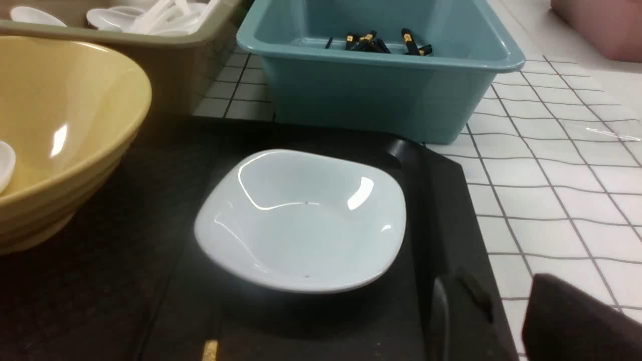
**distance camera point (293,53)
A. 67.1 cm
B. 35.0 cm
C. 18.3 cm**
B.

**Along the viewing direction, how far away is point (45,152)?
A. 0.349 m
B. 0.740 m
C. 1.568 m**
A.

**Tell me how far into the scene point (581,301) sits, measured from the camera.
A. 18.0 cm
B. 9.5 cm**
B.

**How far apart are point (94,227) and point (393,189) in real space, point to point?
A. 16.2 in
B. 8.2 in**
B.

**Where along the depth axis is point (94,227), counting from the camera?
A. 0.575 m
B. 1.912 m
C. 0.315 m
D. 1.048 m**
C.

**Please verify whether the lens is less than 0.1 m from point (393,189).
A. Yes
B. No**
B.

